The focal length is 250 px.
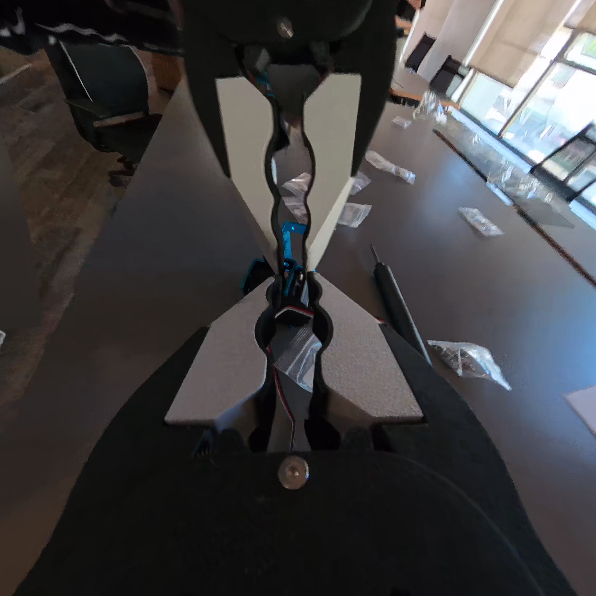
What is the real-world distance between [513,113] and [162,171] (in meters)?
4.921

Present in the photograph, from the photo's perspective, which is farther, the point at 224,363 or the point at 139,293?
the point at 139,293

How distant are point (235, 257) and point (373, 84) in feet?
0.541

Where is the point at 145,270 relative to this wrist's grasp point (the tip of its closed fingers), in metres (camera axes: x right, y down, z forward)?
(-0.124, -0.010, 0.053)

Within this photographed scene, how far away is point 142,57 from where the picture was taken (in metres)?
3.271

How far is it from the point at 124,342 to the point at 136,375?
0.026 metres

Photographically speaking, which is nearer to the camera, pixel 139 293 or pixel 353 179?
pixel 353 179

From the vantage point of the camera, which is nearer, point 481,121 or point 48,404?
point 48,404

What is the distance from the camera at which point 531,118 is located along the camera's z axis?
3.224 meters

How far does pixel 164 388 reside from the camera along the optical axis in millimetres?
72

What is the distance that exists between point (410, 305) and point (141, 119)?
6.889 ft

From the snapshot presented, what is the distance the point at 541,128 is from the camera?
3.132 metres

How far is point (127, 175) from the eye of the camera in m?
1.872

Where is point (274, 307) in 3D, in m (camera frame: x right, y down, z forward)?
(-0.012, 0.005, 0.127)

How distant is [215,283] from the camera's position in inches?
8.35

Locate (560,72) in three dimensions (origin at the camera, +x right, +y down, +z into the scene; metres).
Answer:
(3.070, -2.638, 2.921)

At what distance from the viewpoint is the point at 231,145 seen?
0.406 feet

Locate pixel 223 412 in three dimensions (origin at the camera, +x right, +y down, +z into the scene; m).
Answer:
(-0.019, 0.030, 0.065)

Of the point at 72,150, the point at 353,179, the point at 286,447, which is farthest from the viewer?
the point at 72,150

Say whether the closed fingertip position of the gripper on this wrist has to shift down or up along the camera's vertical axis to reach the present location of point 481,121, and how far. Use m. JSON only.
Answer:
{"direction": "up", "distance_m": 2.719}

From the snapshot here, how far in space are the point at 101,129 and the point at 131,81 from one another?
35.4cm

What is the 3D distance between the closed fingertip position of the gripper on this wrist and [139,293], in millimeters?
127

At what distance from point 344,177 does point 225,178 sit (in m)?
0.232

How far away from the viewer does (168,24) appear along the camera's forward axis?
0.192m

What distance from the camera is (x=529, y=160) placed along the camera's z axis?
10.555 feet

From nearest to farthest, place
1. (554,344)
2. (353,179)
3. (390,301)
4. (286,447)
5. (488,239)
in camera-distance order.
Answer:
(353,179) → (286,447) → (390,301) → (554,344) → (488,239)

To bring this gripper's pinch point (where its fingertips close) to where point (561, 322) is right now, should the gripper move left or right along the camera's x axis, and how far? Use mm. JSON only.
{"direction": "right", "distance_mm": 293}
